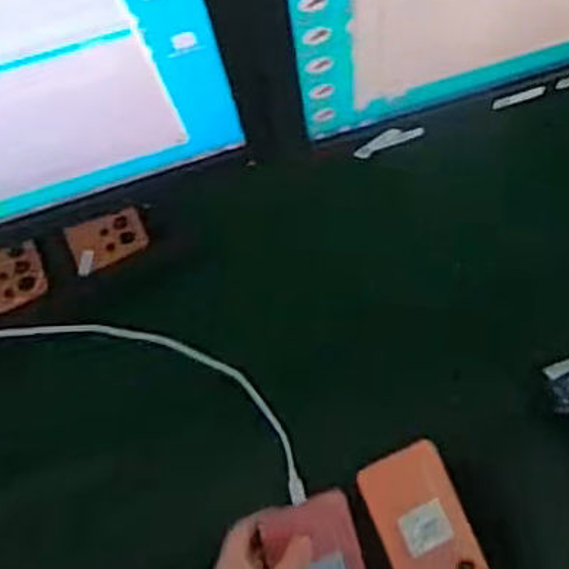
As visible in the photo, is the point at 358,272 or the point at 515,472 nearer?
the point at 515,472

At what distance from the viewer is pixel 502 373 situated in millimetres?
810

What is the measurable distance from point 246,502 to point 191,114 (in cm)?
50.8

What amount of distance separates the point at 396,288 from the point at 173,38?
0.56m

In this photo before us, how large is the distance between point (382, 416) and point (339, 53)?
541 mm

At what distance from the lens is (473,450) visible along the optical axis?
2.653 feet

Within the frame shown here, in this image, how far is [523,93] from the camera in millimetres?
474

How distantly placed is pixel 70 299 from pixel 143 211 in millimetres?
117

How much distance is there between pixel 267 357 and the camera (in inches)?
36.44

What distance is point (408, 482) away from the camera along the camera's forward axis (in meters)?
0.79

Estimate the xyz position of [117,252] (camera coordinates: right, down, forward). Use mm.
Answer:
(-176, -38, 951)

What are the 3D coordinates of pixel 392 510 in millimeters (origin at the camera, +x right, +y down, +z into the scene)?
(98, 197, 784)

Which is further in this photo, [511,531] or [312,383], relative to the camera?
[312,383]

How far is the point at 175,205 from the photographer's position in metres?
0.95

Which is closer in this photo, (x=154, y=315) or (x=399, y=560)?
(x=399, y=560)

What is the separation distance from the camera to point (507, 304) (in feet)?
2.65

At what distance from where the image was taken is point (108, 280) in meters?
0.96

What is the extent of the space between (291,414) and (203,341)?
12.9 centimetres

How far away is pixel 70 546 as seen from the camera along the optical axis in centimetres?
82.9

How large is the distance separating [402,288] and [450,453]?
165 mm

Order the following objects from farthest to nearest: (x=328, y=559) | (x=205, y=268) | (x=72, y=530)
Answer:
(x=205, y=268) → (x=72, y=530) → (x=328, y=559)

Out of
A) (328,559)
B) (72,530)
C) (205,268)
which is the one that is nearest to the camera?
(328,559)

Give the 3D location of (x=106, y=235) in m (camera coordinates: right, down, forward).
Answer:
(-0.187, -0.056, 0.950)
